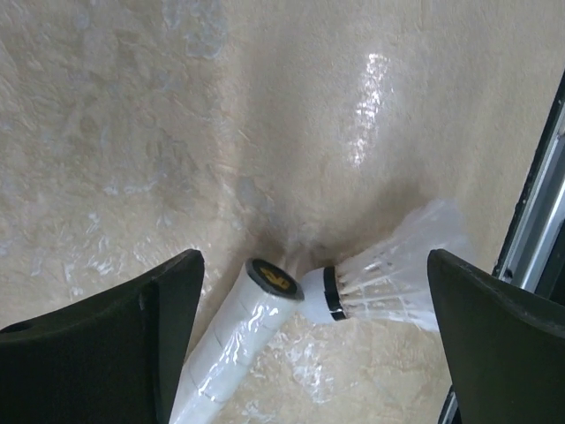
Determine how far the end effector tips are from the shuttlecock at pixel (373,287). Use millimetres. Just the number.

30

